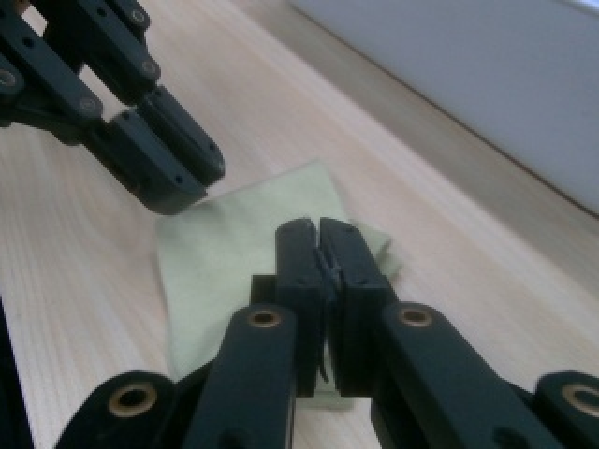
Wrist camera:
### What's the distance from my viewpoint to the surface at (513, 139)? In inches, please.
7.5

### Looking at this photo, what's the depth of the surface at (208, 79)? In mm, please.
264

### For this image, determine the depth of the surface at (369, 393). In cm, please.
7.3

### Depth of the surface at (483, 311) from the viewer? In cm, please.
16.5

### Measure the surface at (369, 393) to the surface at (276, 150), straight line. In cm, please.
16.7

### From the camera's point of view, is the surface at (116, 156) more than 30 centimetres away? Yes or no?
no

